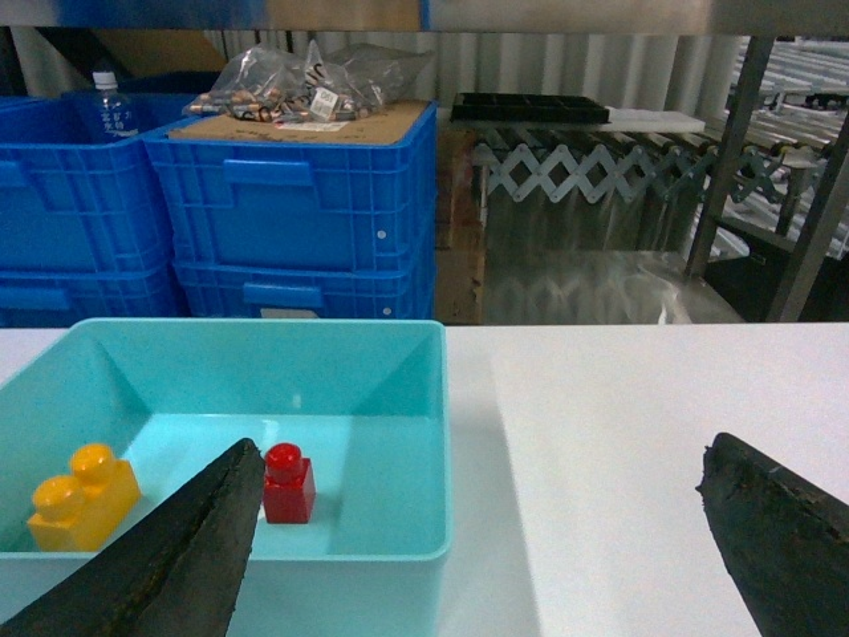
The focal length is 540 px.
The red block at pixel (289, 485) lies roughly 30 cm from the fingertips.
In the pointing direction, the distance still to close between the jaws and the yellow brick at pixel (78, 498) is 16 cm.
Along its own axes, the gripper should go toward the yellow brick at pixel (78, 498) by 24 cm to the left and 19 cm down.
